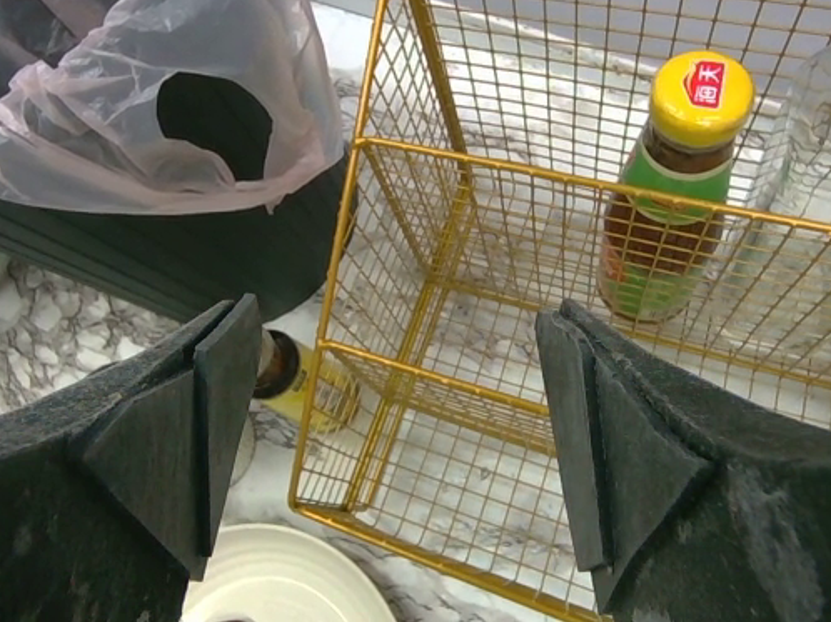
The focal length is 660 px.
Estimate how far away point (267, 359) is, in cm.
31.6
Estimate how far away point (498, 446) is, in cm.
40.0
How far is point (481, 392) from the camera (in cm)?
27.3
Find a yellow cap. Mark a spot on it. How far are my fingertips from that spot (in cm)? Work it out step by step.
Where the fingertips would meet: at (401, 315), depth ≈ 14.9 cm
Yellow cap: at (701, 90), depth ≈ 21.6 cm
Ahead = object depth - fingertip depth = 21.6 - 14.9 = 6.7 cm
Right of the fingertips ≈ 9.7 cm
Down from the fingertips ≈ -6.6 cm
Straight-line distance = sqrt(ahead^2 + right^2 + down^2) = sqrt(6.7^2 + 9.7^2 + (-6.6)^2) = 13.5 cm
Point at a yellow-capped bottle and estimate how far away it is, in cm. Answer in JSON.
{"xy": [658, 245], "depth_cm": 27.9}
